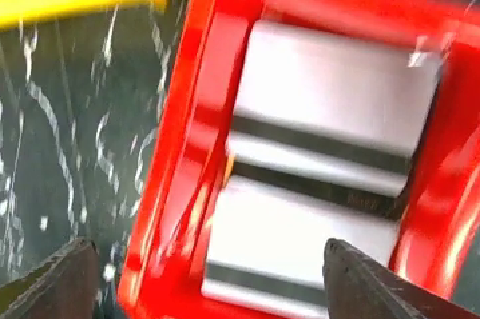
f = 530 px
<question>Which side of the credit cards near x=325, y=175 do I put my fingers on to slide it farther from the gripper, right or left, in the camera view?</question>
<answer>left</answer>
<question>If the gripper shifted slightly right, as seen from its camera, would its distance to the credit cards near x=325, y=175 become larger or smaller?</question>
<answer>smaller</answer>
